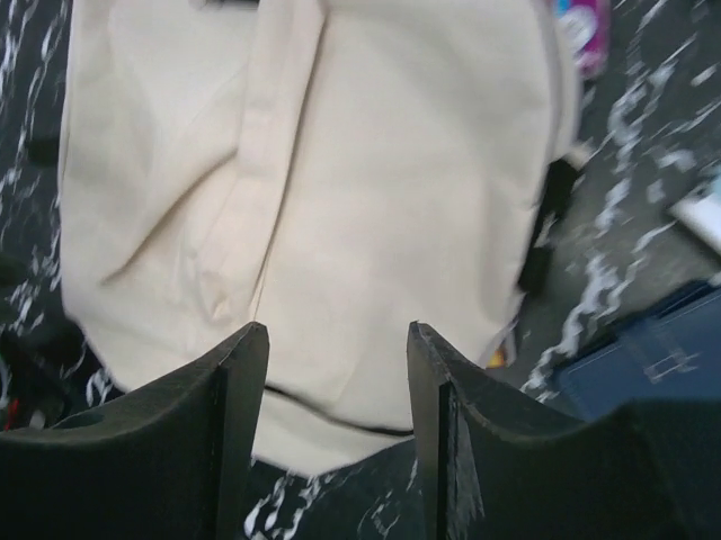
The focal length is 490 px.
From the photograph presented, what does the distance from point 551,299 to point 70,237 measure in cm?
38.1

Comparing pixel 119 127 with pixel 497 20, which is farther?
pixel 119 127

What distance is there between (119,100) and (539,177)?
0.334m

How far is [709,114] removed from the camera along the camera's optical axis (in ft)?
0.893

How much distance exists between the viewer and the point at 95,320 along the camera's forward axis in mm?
407

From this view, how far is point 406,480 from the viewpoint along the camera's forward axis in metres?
0.341

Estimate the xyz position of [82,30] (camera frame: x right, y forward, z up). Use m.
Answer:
(-0.224, 0.391, 0.193)

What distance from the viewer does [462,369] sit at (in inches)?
4.03

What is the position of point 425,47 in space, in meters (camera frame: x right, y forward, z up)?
(0.035, 0.263, 0.120)

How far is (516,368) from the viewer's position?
313 millimetres

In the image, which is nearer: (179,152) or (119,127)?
(179,152)

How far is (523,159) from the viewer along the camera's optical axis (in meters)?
0.228

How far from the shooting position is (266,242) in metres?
0.318

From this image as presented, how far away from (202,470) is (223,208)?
27.1 centimetres

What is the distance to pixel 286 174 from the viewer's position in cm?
31.2

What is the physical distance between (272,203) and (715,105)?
265 mm

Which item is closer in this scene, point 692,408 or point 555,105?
point 692,408
